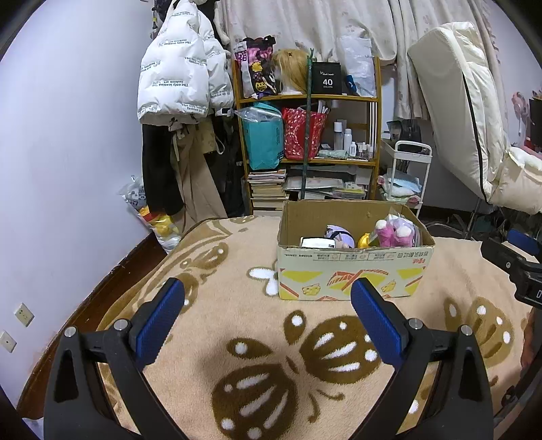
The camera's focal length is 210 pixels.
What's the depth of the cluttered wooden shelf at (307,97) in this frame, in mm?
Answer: 819
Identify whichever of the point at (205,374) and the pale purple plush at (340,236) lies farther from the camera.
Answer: pale purple plush at (340,236)
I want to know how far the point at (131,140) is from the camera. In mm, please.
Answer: 917
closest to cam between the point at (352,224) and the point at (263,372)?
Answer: point at (263,372)
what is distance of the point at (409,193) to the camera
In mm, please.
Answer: 805
